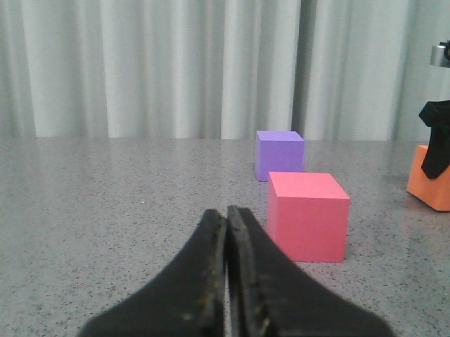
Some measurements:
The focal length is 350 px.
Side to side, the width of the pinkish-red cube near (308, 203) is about 7.3 centimeters.
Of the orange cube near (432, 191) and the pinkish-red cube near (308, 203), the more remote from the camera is the orange cube.
